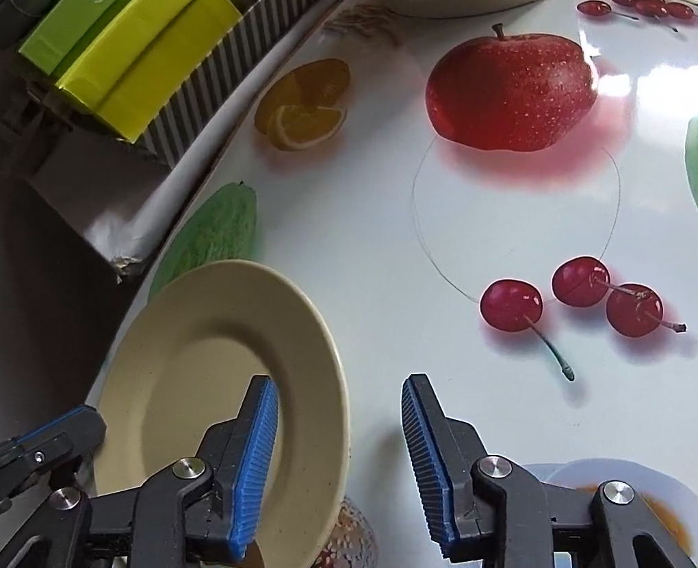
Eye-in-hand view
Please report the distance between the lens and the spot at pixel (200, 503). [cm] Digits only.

7.1

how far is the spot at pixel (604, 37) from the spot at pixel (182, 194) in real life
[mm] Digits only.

285

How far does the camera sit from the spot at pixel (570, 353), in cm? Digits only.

11.8

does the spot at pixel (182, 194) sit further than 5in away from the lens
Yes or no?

yes

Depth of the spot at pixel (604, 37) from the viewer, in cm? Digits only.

15.2

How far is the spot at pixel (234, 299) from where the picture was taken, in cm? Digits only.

17.2

